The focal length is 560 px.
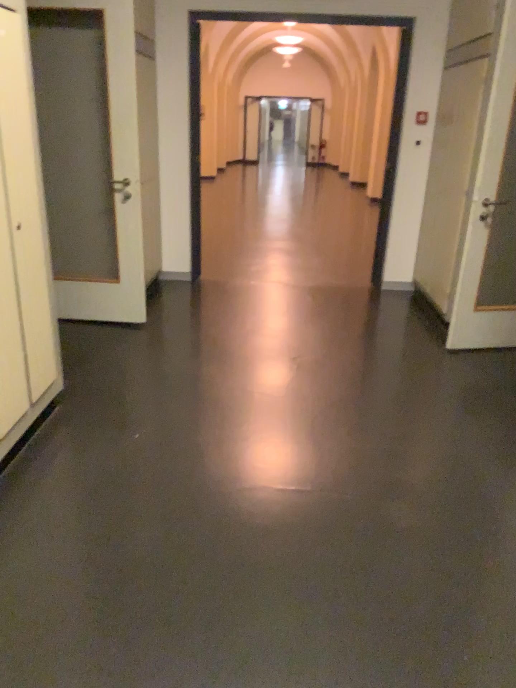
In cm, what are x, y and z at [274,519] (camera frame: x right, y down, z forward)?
(7, 70, 215)

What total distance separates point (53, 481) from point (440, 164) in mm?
3659

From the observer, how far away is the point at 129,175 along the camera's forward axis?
3760mm

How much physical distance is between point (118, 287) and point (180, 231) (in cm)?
114

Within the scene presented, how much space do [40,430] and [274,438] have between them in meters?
1.12

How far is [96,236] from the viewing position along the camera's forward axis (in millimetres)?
4012

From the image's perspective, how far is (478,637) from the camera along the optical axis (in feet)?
5.53

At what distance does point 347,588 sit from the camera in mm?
1837

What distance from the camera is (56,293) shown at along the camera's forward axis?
13.3 ft

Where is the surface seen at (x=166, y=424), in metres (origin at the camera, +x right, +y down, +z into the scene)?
(-0.45, 0.44, 2.80)

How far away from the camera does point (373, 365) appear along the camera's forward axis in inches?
141

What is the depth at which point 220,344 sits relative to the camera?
3814 mm

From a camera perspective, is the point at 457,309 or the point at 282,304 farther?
the point at 282,304

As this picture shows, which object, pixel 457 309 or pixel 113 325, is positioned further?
pixel 113 325

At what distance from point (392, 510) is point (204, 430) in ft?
3.25

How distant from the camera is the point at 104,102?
11.8 ft

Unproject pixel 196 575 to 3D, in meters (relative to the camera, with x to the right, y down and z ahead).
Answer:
(-0.20, 0.79, 1.86)

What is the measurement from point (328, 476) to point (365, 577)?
593mm

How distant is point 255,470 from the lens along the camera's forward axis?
246 cm

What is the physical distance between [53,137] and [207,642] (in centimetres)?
334

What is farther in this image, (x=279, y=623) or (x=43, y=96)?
(x=43, y=96)

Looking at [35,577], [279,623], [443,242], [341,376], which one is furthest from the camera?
[443,242]

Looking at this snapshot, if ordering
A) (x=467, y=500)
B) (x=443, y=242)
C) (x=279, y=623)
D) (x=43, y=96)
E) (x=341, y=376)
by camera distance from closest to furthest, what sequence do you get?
(x=279, y=623) < (x=467, y=500) < (x=341, y=376) < (x=43, y=96) < (x=443, y=242)
